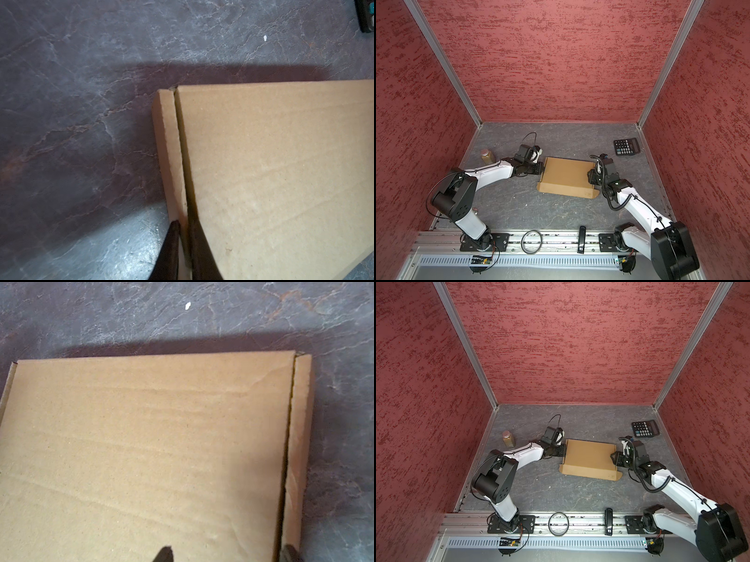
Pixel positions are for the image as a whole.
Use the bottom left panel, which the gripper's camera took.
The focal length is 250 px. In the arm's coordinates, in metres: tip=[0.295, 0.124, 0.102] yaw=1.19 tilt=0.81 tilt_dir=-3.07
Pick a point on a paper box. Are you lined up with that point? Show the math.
Paper box: at (133, 473)
Going straight down, the gripper lands at: (251, 542)
Error right in the picture ≈ -0.077 m
Error up in the picture ≈ 0.034 m
Picture right, in the arm's axes = (cos(yaw), sin(yaw)) = (cos(1.19), sin(1.19)) = (0.372, 0.928)
Picture up, in the arm's axes = (-sin(yaw), cos(yaw)) = (-0.928, 0.372)
Move = error right · picture right + error up · picture up = -0.077 · (0.372, 0.928) + 0.034 · (-0.928, 0.372) = (-0.060, -0.059) m
Goal = tip + move = (0.295, 0.124) + (-0.060, -0.059) = (0.235, 0.065) m
Length of the move = √((-0.060)² + (-0.059)²) = 0.084 m
Lined up (within 0.02 m)? 0.084 ≥ 0.02, so no
